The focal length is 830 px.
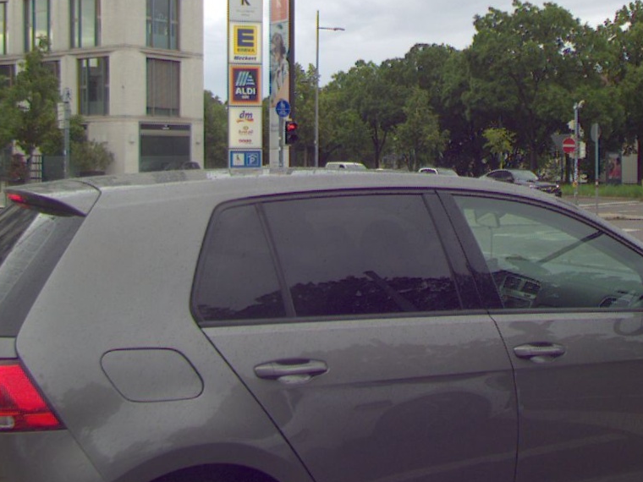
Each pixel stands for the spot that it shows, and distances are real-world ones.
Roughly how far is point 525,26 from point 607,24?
617 inches

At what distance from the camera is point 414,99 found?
192ft

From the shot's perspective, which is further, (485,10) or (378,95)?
(378,95)

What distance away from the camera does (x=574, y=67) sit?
2505 inches

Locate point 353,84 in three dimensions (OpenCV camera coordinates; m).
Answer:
(2.89, -13.49, 73.77)

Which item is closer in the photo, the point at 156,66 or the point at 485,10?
the point at 156,66

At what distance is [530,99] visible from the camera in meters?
58.6

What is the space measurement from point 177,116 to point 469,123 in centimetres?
3050

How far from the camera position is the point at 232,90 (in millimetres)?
38847

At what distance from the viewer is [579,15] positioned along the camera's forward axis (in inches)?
2389

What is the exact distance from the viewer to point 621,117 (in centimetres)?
6375

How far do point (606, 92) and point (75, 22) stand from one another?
35.4 meters

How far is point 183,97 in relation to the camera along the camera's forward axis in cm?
5168

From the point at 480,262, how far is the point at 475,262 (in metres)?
0.03

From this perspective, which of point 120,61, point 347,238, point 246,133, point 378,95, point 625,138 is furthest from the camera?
point 625,138

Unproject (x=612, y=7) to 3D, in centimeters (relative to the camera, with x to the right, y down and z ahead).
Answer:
(2571, -1967, 7091)

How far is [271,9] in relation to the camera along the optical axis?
39444 mm

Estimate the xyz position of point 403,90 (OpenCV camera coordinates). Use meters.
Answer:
(6.93, -12.05, 68.67)

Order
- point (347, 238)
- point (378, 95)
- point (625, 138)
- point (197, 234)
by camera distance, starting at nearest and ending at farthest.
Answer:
point (197, 234), point (347, 238), point (378, 95), point (625, 138)

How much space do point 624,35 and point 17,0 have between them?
4704 cm

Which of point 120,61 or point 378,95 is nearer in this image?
point 120,61

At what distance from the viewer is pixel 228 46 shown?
127ft

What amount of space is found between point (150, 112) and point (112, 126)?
2.49m
